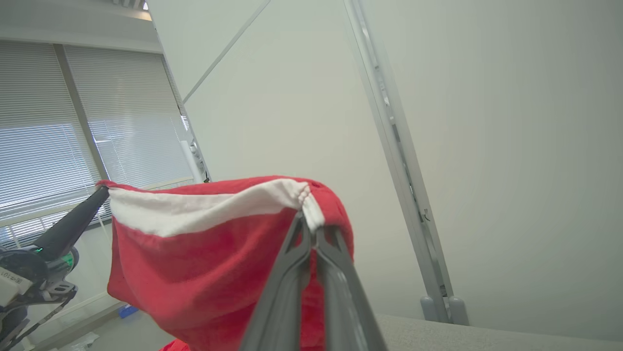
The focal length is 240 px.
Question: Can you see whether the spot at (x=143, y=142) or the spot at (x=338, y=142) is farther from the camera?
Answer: The spot at (x=143, y=142) is further.

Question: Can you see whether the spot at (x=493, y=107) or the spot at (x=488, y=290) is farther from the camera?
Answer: The spot at (x=488, y=290) is further.

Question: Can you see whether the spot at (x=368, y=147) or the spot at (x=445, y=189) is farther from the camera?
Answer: The spot at (x=368, y=147) is further.

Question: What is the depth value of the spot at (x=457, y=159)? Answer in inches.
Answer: Depth: 21.6 inches.

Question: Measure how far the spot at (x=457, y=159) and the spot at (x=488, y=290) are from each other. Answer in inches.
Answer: Roughly 12.6 inches in a straight line.

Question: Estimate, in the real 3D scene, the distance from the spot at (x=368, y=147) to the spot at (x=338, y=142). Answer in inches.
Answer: About 4.0 inches, straight-line.

